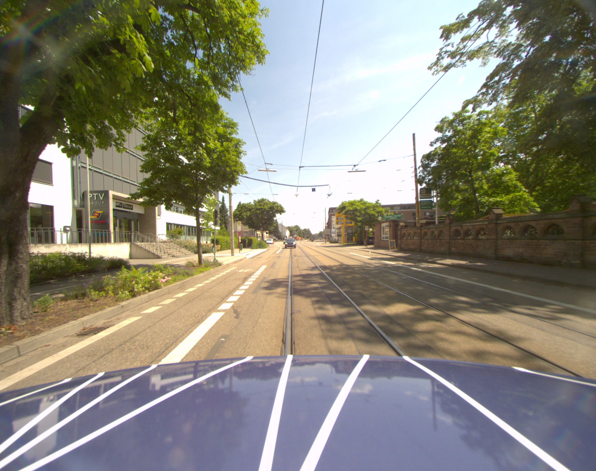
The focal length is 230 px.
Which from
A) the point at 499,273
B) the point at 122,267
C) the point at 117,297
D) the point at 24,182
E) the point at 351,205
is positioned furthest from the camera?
the point at 351,205

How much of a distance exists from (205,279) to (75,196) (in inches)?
622

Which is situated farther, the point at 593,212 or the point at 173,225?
the point at 173,225

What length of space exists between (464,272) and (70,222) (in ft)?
85.8

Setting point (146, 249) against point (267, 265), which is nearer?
point (267, 265)

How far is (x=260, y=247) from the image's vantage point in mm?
35485

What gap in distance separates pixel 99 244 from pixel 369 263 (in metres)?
20.5

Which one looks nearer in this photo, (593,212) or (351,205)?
(593,212)

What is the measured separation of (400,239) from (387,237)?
677 cm

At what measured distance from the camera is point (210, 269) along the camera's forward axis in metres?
12.0

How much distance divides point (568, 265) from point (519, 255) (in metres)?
2.10

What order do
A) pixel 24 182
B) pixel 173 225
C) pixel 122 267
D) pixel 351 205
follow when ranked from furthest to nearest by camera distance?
pixel 351 205
pixel 173 225
pixel 122 267
pixel 24 182

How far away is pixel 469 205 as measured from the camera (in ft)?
56.5

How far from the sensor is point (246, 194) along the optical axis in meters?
20.8

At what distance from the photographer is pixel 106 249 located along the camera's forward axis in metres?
15.1

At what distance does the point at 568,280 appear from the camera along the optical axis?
26.1ft

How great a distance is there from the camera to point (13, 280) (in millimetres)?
3658

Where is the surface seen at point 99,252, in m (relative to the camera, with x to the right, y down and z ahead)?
(-13.24, 1.12, 14.51)

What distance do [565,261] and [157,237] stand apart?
2939 cm

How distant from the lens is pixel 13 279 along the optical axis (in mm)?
3652

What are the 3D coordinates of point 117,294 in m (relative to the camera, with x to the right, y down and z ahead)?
(-5.35, 1.74, 6.45)

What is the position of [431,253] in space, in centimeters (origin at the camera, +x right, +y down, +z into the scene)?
(1041, 144, 1805)

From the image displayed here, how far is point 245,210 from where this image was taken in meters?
42.2
